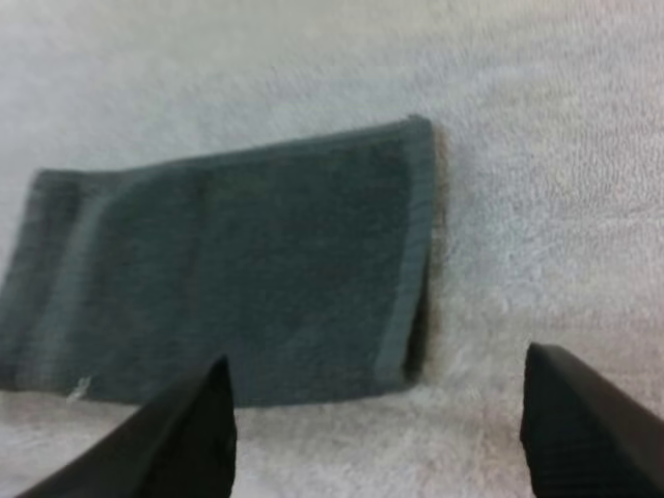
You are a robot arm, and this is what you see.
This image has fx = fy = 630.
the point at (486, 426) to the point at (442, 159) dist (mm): 131
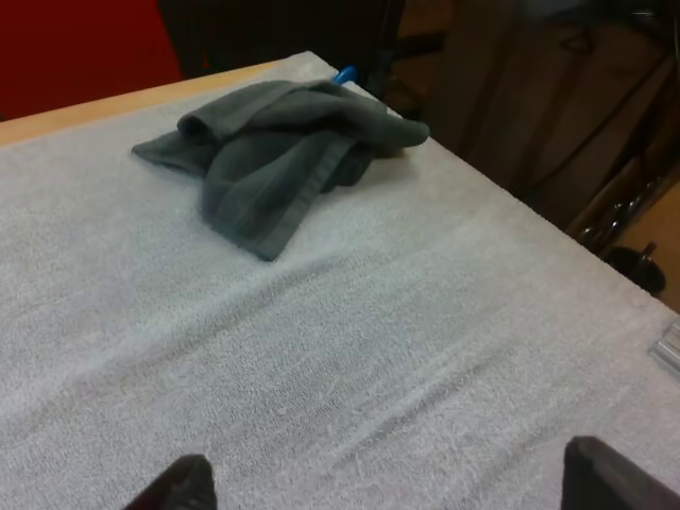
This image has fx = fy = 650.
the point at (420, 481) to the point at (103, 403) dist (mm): 211
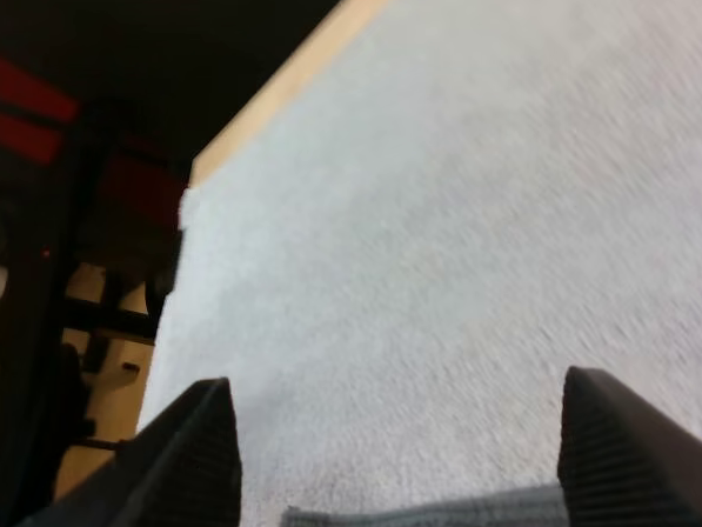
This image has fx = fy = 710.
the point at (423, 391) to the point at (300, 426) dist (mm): 109
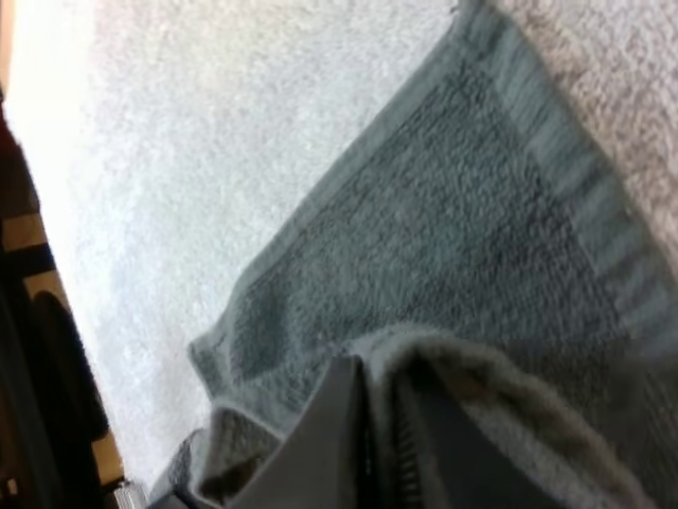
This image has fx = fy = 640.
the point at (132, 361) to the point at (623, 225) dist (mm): 451
